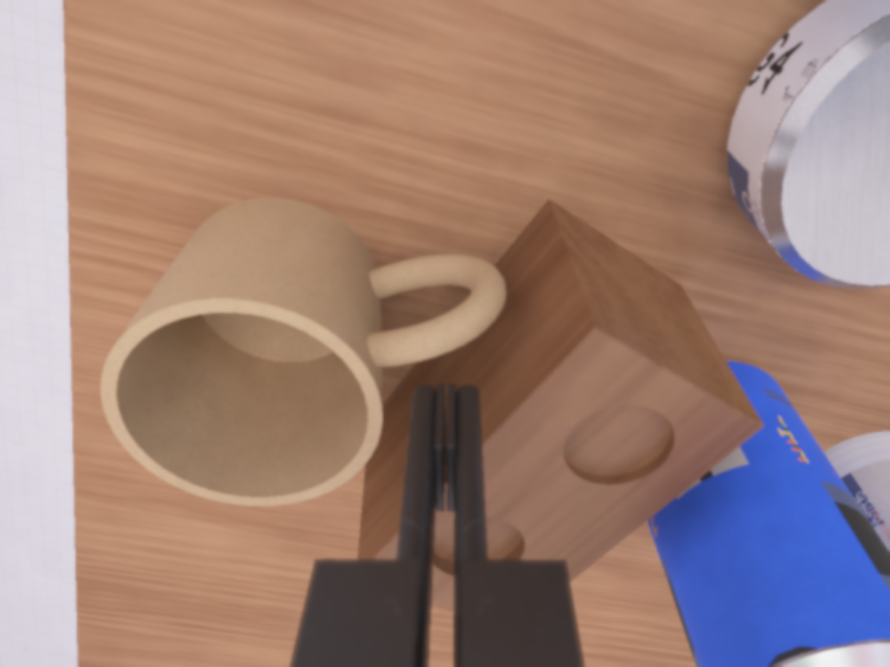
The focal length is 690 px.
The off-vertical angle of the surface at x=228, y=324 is 90°.
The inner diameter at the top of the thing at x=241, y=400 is 67 millimeters.
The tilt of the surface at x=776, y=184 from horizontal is 43°.
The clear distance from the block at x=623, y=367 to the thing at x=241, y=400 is 7 millimeters.
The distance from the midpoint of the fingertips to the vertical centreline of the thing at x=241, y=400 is 59 millimeters.
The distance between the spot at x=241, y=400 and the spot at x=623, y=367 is 132 millimeters.
